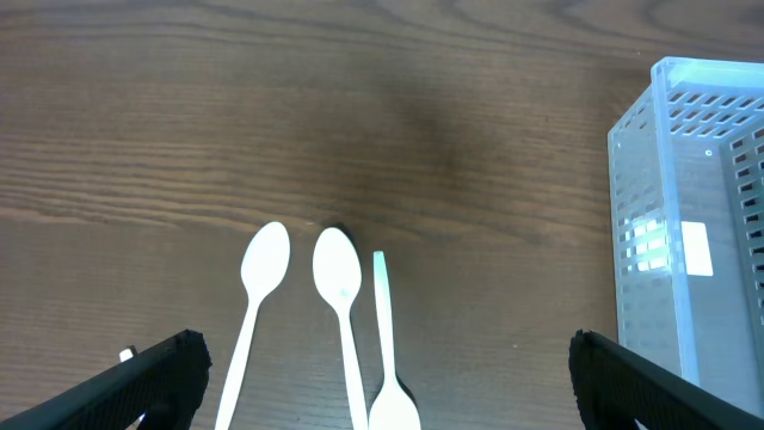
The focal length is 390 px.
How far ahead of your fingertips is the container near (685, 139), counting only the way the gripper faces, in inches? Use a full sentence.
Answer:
The container near (685, 139) lies ahead of the gripper tips, along the gripper axis, by 10.7 in.
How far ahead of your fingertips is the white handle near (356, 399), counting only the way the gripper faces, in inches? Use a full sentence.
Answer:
The white handle near (356, 399) lies ahead of the gripper tips, along the gripper axis, by 5.2 in.
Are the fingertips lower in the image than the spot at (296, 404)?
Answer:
No.
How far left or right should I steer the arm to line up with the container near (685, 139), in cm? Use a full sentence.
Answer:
To line the gripper up with the container near (685, 139), it needs to move 27.1 cm to the right.
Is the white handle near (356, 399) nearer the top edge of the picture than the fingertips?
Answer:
No.
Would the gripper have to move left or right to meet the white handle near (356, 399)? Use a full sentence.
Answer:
For alignment with the white handle near (356, 399), the direction of travel is left.
